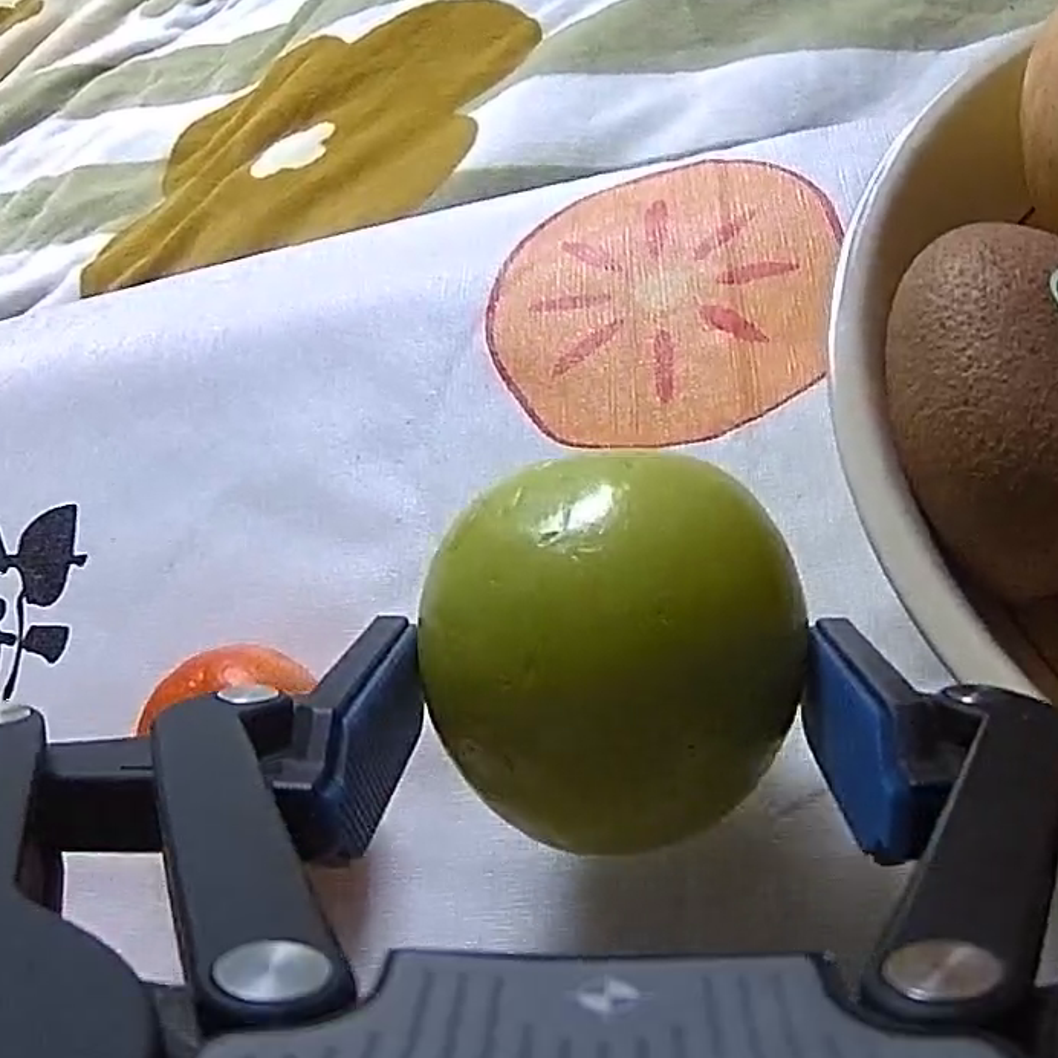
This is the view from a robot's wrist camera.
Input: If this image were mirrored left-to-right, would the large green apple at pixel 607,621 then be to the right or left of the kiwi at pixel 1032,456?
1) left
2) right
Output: 2
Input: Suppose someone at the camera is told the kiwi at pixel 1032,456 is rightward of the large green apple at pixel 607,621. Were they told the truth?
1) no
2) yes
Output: 2
